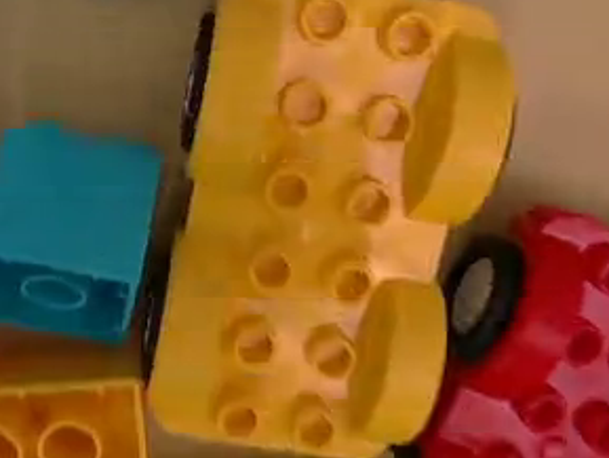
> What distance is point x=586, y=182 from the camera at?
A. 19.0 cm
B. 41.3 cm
A
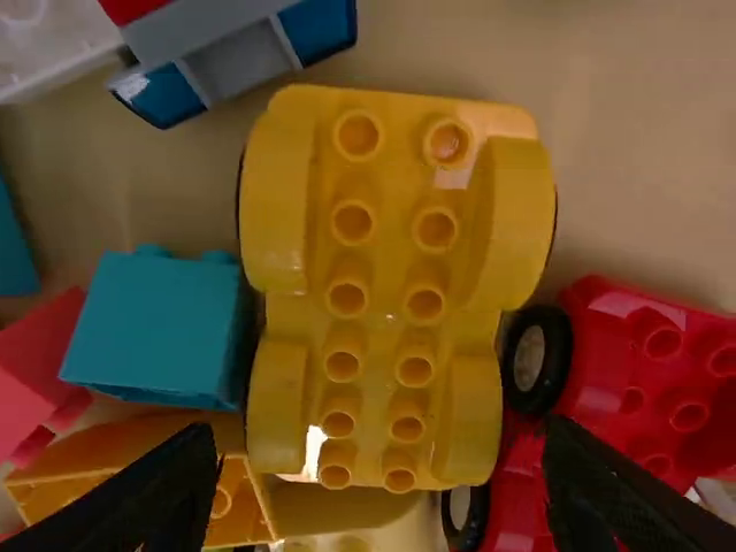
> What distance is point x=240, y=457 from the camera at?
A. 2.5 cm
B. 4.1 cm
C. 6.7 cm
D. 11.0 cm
D
